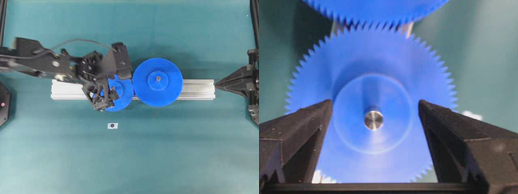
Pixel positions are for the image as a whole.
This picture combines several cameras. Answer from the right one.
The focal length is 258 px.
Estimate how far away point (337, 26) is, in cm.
19.0
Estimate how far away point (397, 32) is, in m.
0.18
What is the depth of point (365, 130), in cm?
17.8
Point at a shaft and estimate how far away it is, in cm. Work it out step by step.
Location: (374, 119)
Edges: (374, 109), (374, 131)
Span in the image = 131 - 109 = 22 px
True span ≈ 1.4 cm
Distance = focal length · true span / span in the image = 258 · 1.4 / 22 = 16.4 cm
